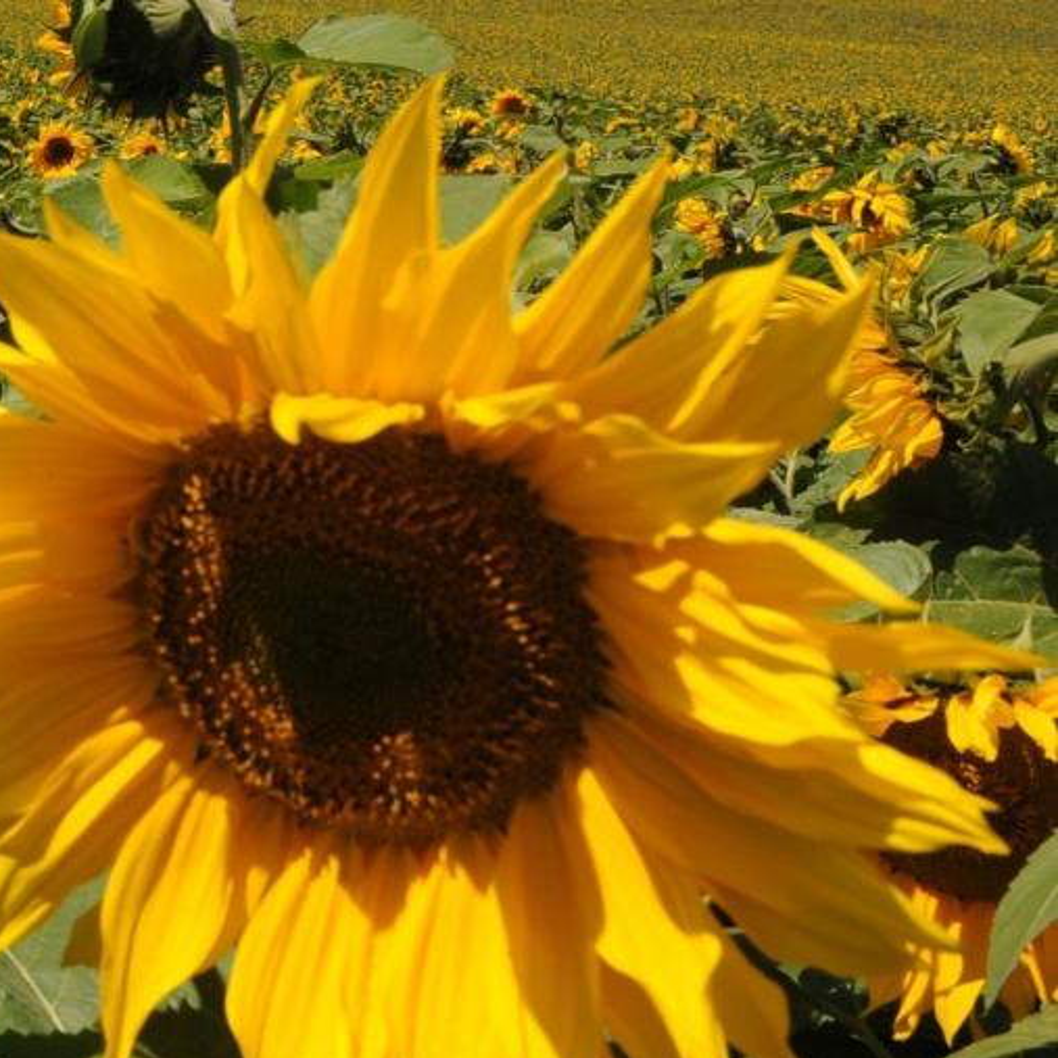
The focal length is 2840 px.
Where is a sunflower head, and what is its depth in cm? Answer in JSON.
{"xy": [401, 660], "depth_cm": 62.8}
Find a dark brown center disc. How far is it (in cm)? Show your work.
Location: (372, 627)
Opposite edges: (151, 510), (581, 739)
Span in the image = √((581 − 151)² + (739 − 510)²) = 487 px
Actual span ≈ 10.7 cm
Distance = focal length × actual span / span in the image = 2840 × 10.7 / 487 = 62.4 cm
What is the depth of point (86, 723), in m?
0.618
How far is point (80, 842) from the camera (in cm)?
60.5
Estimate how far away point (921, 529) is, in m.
0.872
